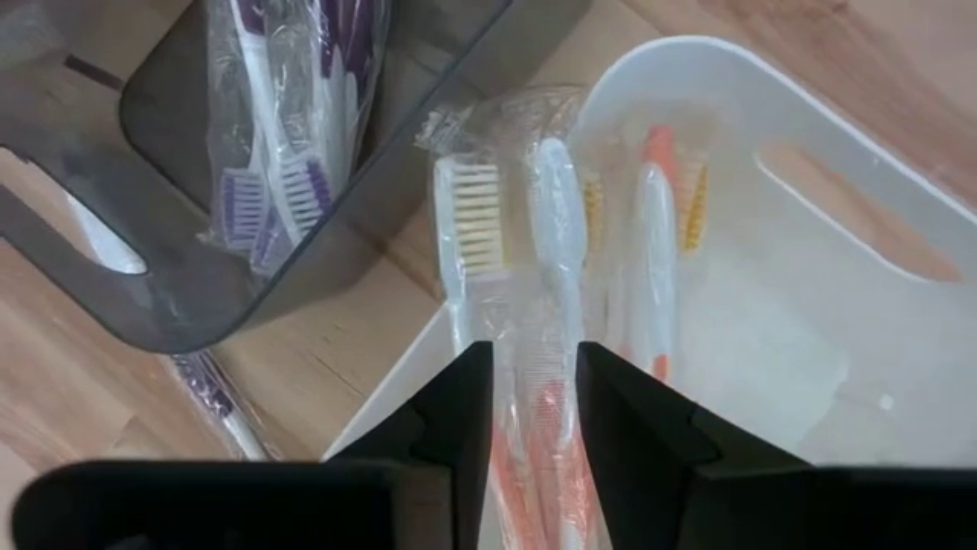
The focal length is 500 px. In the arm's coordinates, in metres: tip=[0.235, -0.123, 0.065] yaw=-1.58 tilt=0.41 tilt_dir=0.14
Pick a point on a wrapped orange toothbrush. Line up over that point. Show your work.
Wrapped orange toothbrush: pixel (544, 338)
Where the gripper would land: (534, 353)
Error right in the picture ≈ 0.002 m
Error up in the picture ≈ 0.003 m
Picture right, in the arm's axes = (cos(yaw), sin(yaw)) = (cos(-1.58), sin(-1.58)) = (-0.009, -1.000)
Picture up, in the arm's axes = (-sin(yaw), cos(yaw)) = (1.000, -0.009)
Move = error right × picture right + error up × picture up = 0.002 × (-0.009, -1.000) + 0.003 × (1.000, -0.009) = (0.003, -0.002) m
Goal = tip + move = (0.235, -0.123) + (0.003, -0.002) = (0.238, -0.125) m
Length of the move = √(0.003² + (-0.002)²) = 0.004 m
Lined up before the move (within 0.02 m)? 0.004 < 0.02, so yes
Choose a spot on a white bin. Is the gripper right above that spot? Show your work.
White bin: pixel (764, 262)
Where the gripper would land: (534, 353)
Error right in the picture ≈ 0.087 m
Error up in the picture ≈ 0.027 m
Picture right, in the arm's axes = (cos(yaw), sin(yaw)) = (cos(-1.58), sin(-1.58)) = (-0.009, -1.000)
Picture up, in the arm's axes = (-sin(yaw), cos(yaw)) = (1.000, -0.009)
Move = error right × picture right + error up × picture up = 0.087 × (-0.009, -1.000) + 0.027 × (1.000, -0.009) = (0.026, -0.087) m
Goal = tip + move = (0.235, -0.123) + (0.026, -0.087) = (0.261, -0.210) m
Length of the move = √(0.026² + (-0.087)²) = 0.091 m
Lined up (within 0.02 m)? 0.091 ≥ 0.02, so no
